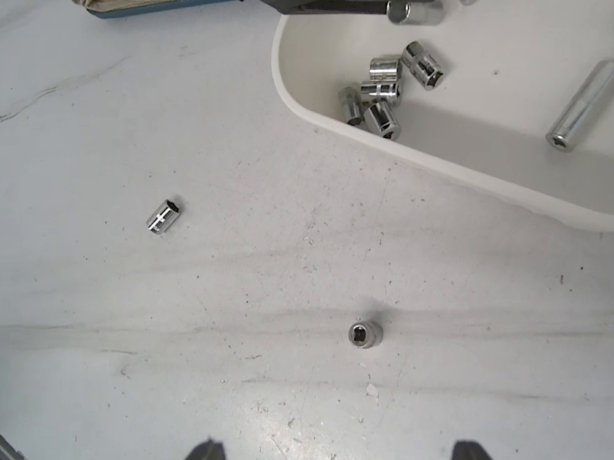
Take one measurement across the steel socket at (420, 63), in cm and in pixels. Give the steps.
Physical span ≈ 3.4 cm
Edge pixels: (406, 47), (438, 83)
Span in pixels = √((438 - 406)² + (83 - 47)²) = 48 px
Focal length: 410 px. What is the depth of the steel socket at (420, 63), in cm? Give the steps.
Depth = focal length × physical span / span in pixels = 410 × 3.4 / 48 = 29.0 cm
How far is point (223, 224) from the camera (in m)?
0.329
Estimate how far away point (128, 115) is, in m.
0.396
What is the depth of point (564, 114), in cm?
23.7
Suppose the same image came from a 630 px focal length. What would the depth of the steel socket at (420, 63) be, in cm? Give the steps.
Depth = focal length × physical span / span in pixels = 630 × 3.4 / 48 = 44.6 cm
